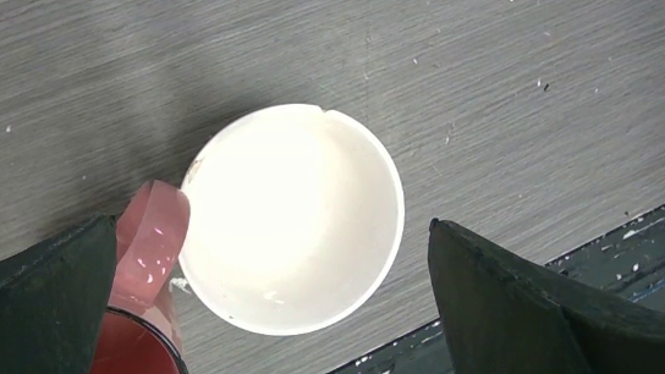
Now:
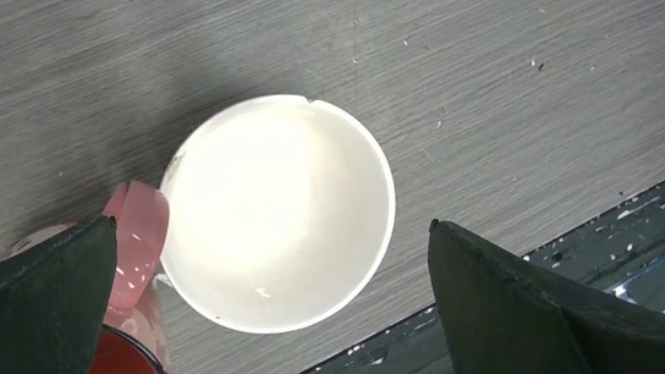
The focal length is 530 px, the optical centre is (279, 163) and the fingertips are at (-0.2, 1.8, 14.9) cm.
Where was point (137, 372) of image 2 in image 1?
[153, 367]
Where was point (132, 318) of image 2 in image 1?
[153, 308]
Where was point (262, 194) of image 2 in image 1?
[276, 203]
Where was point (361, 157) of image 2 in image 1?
[372, 167]
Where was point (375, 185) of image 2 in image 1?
[386, 195]
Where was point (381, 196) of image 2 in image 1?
[391, 207]
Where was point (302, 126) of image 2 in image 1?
[316, 135]
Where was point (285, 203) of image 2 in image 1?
[298, 212]
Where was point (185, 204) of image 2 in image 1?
[202, 209]
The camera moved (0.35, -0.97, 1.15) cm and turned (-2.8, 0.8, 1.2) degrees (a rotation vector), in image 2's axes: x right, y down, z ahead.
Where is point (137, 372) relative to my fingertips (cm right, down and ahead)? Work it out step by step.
Match in image 1: (153, 367)
Lens distortion: small
Without the rotation = (153, 367) rotated by (2.8, -0.8, -1.2) degrees = (151, 341)
Parallax in y = 341 - 372 = -31 px
Pixels from centre = 341 - 163 = 178 px
Depth = (focal length · move down - pixels from centre · move ahead) / parallax = (530 · (-0.97) - 178 · 1.15) / (-31) = (-514.1 - 204.7) / (-31) = -718.8 / (-31) = 23.2 cm
Right of the camera = (x - centre x) · depth / focal length = (137 - 279) · 23.2 / 530 = -6.2 cm
Down from the camera = (y - centre y) · depth / focal length = (372 - 163) · 23.2 / 530 = 9.1 cm
Offset = (right, down, depth) - fingertips = (-6.2, 9.1, 23.2) - (-0.2, 1.8, 14.9) = (-6.0, 7.3, 8.3) cm
Would the fingertips close on that exact spot? no
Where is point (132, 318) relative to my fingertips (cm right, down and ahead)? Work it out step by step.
Match in image 1: (153, 308)
Lens distortion: small
Without the rotation = (153, 308) rotated by (2.8, -0.8, -1.2) degrees = (150, 284)
Parallax in y = 284 - 318 = -34 px
Pixels from centre = 284 - 163 = 121 px
Depth = (focal length · move down - pixels from centre · move ahead) / parallax = (530 · (-0.97) - 121 · 1.15) / (-34) = (-514.1 - 139.15) / (-34) = -653.25 / (-34) = 19.2 cm
Right of the camera = (x - centre x) · depth / focal length = (132 - 279) · 19.2 / 530 = -5.3 cm
Down from the camera = (y - centre y) · depth / focal length = (318 - 163) · 19.2 / 530 = 5.6 cm
Offset = (right, down, depth) - fingertips = (-5.3, 5.6, 19.2) - (-0.2, 1.8, 14.9) = (-5.1, 3.8, 4.3) cm
Would the fingertips close on that exact spot? no
